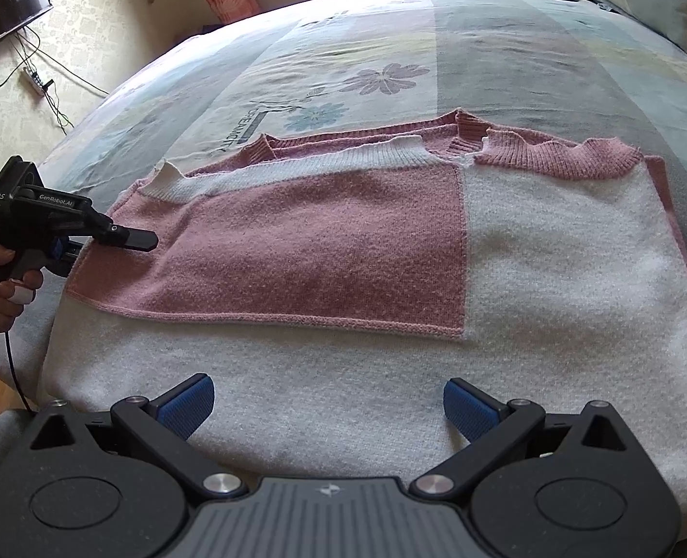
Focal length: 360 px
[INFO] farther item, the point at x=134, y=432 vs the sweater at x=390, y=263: the sweater at x=390, y=263
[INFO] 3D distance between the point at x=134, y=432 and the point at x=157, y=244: 9.2 in
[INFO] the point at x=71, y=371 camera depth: 8.7 in
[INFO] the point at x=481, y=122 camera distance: 10.2 in
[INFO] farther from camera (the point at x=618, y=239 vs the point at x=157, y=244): the point at x=157, y=244
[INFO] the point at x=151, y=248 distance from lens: 10.3 in
